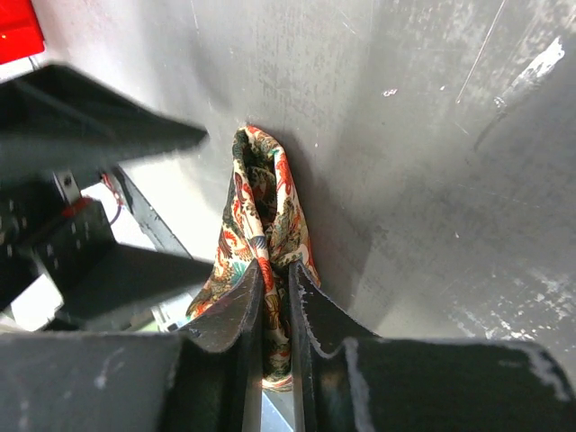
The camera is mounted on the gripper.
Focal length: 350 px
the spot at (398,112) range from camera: 96 mm
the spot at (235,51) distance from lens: 141 mm
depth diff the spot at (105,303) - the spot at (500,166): 115 mm
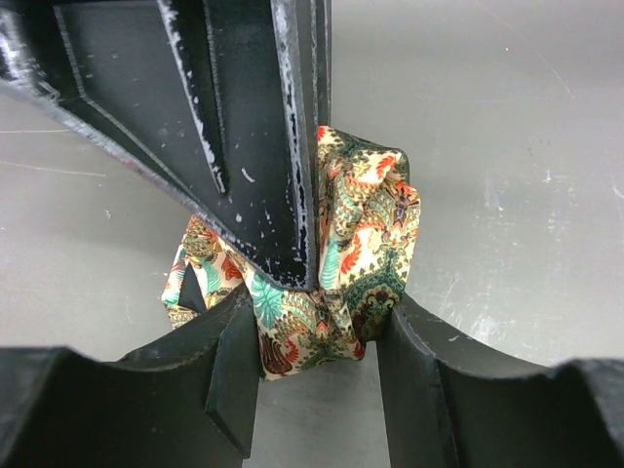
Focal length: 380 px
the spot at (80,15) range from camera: 77 mm
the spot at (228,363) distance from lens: 88 mm
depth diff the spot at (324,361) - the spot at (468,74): -39 mm
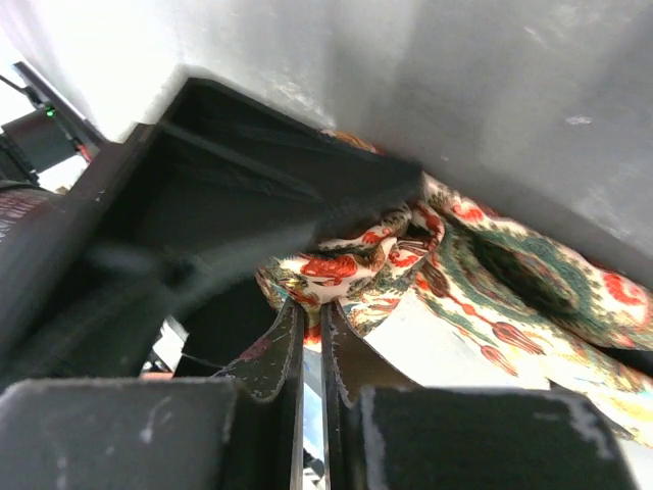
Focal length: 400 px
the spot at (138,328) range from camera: 94 mm
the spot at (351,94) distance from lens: 137 mm
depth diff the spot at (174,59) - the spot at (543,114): 113 mm
